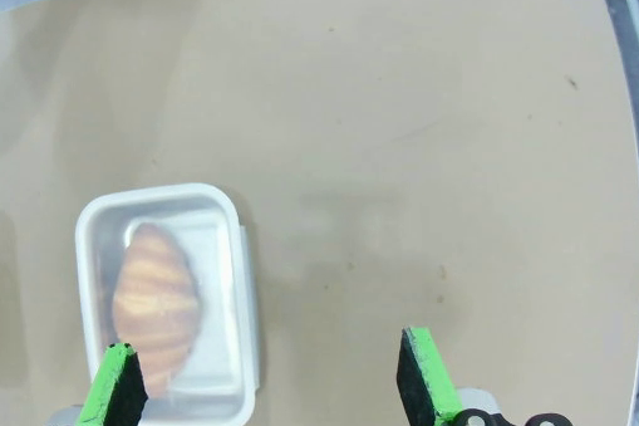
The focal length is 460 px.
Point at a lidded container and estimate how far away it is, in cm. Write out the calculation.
Pixel: (170, 309)
Edge pixels: (83, 320), (253, 304)
Size in the image = √((253 − 83)² + (320 − 304)²) = 171 px
Physical size ≈ 14.5 cm
Distance from the camera = focal length × physical size / size in the image = 460 × 14.5 / 171 = 39.0 cm
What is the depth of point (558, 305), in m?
0.35
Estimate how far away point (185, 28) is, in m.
0.39
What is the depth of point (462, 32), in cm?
35.9
